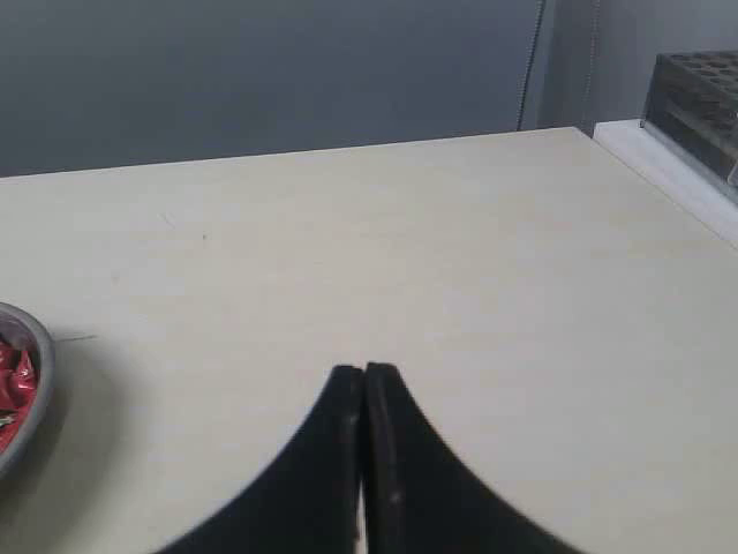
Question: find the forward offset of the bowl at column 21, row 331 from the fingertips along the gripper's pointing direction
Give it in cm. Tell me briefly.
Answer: Approximately 22.6 cm.

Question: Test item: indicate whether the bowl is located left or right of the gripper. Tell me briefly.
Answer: From what I can see, left.

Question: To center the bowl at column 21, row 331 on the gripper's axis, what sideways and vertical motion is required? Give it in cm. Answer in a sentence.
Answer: You'd move 21.8 cm to the left and 10.3 cm down.

